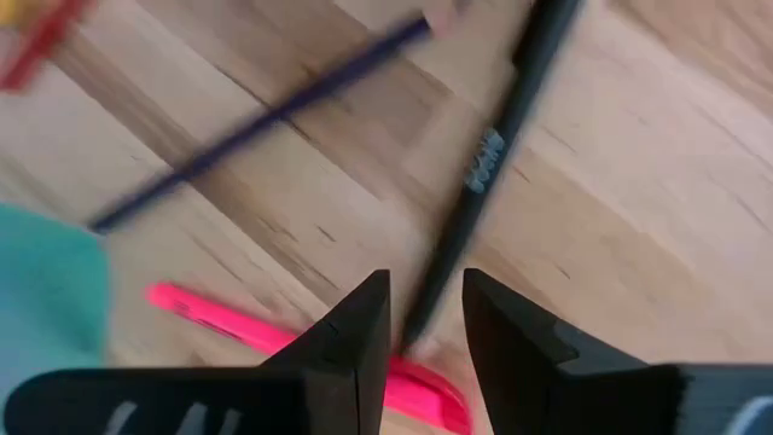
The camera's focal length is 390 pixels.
The distance separating the dark stick seen at x=414, y=29 from the fingertips is 3.2 inches.
The photo places the pink pen at a depth of 5.2 inches.
Viewed through the wrist-mounted camera, the pink pen is displaced vertically from the gripper's boresight by 1.9 inches down.
